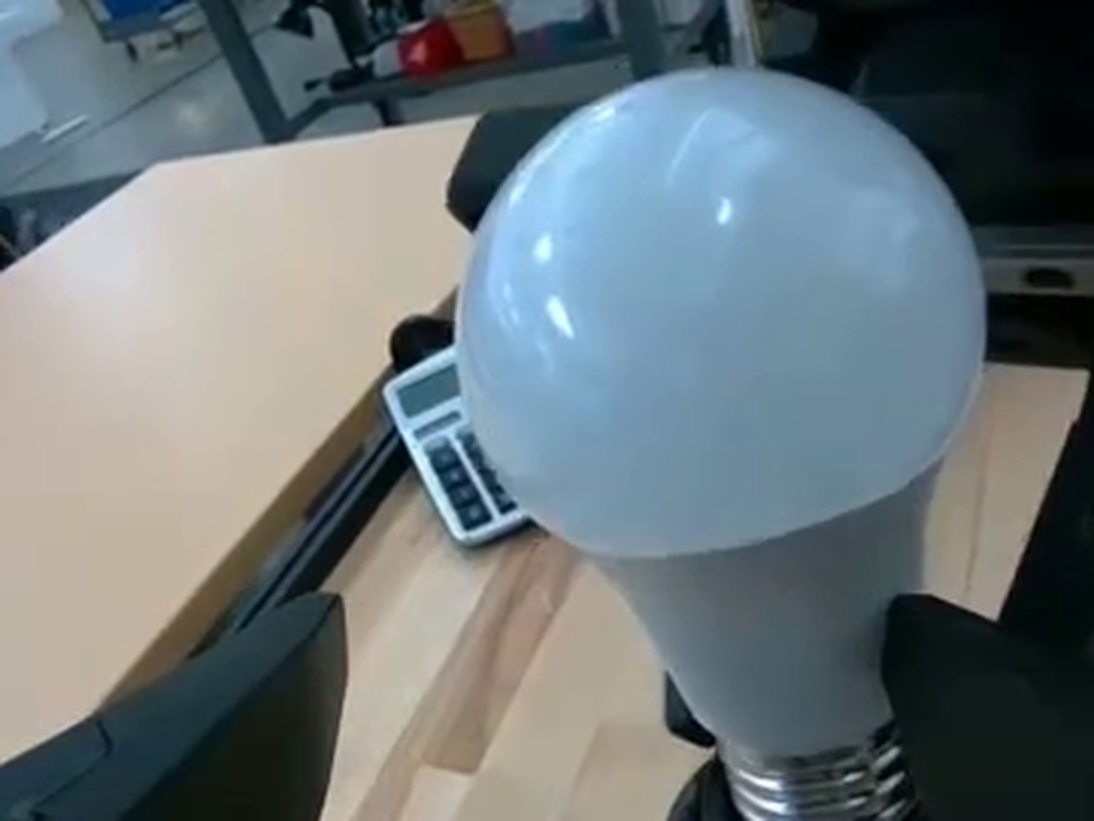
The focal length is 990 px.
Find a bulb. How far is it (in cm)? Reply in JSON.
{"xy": [725, 292], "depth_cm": 8.9}
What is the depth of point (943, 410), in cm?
9.4
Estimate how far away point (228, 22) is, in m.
2.797
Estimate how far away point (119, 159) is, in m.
4.210
